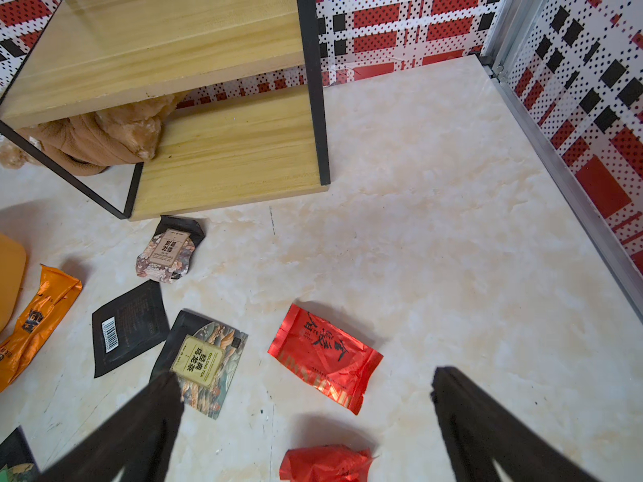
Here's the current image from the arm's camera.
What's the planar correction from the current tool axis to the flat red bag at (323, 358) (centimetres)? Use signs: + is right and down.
[1.8, 13.0]
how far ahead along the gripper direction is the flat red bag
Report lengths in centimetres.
12.6
